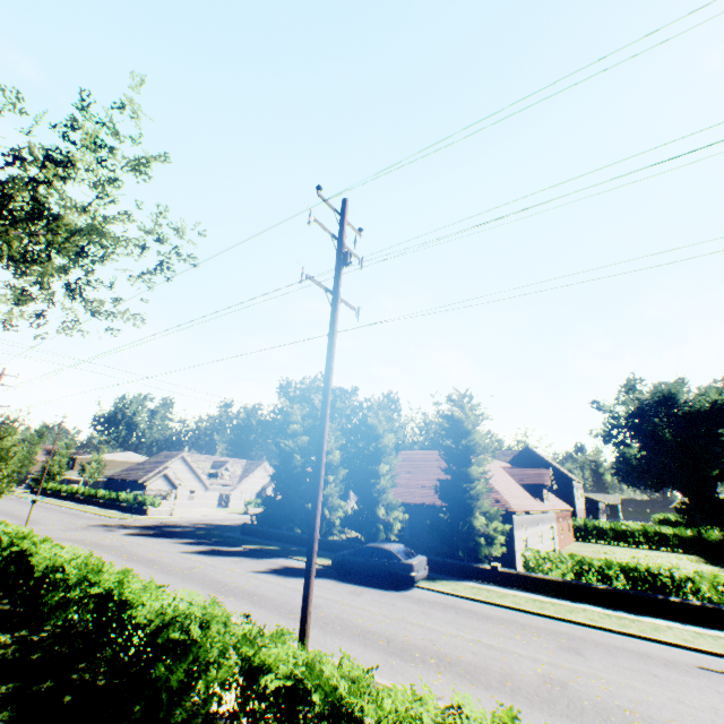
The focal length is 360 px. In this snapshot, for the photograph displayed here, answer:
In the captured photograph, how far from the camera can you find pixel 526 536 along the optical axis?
24.1 metres

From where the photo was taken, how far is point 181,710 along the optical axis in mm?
6168

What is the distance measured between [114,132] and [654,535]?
55.4m

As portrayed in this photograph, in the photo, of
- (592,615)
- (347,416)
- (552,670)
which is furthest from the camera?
(347,416)

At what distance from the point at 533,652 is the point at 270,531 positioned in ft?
70.1

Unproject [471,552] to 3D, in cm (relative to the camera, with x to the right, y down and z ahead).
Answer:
(591, 1033, 1961)

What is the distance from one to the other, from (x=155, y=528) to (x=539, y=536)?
3036 centimetres

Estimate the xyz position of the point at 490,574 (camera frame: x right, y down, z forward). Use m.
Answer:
(6.51, 10.75, 18.34)

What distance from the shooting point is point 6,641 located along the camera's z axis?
903cm

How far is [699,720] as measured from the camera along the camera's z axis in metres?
7.68

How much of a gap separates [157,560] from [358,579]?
10.5 metres

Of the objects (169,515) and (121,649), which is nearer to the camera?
(121,649)

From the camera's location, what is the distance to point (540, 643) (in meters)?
11.2

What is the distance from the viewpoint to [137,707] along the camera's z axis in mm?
6477

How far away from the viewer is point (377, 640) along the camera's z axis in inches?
420

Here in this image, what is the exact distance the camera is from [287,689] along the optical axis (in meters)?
4.97

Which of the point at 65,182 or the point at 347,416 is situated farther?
the point at 347,416

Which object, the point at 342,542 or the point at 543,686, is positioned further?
the point at 342,542

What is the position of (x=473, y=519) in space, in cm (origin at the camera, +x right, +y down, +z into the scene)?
(629, 891, 2044)

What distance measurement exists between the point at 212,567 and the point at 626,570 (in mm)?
19347

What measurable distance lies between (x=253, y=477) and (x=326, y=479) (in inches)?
1524

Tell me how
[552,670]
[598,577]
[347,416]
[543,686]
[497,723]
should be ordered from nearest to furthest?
[497,723] → [543,686] → [552,670] → [598,577] → [347,416]

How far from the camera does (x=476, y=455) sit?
872 inches
